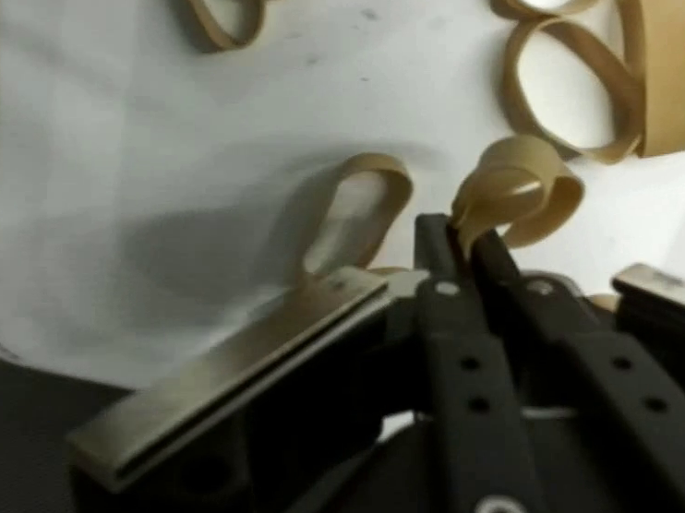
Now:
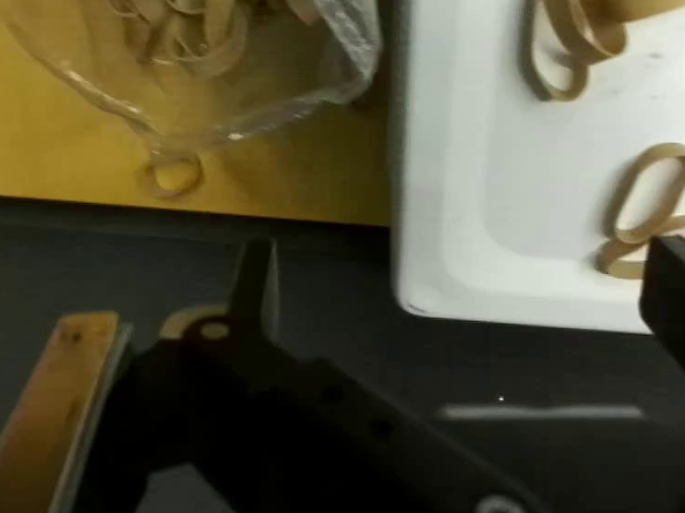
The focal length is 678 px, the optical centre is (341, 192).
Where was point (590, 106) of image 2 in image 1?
[274, 76]
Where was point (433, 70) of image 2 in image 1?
out of view
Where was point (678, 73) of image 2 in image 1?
[398, 49]
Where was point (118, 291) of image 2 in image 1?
out of view
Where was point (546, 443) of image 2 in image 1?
on the gripper
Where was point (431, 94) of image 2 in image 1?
[34, 6]
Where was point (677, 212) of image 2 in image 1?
[385, 259]
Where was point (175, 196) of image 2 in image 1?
out of view
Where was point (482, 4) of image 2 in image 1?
out of view
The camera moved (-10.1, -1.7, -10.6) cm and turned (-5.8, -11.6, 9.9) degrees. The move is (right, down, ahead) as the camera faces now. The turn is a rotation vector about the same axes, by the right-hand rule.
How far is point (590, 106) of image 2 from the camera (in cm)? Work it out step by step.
In image 1: (274, 76)
Lens distortion: small
Without the rotation = (274, 76) rotated by (5.8, 11.6, -9.9) degrees = (386, 6)
Parallax in x = 386 - 590 = -204 px
Pixels from centre = 386 - 341 = 45 px
Depth = (focal length * move right - pixels from centre * move ahead) / parallax = (678 * (-10.1) - 45 * (-10.6)) / (-204) = (-6847.8 - (-477)) / (-204) = -6370.8 / (-204) = 31.2 cm
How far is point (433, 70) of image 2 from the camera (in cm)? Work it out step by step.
In image 1: out of view, so can't triangulate
Depth: about 31.0 cm
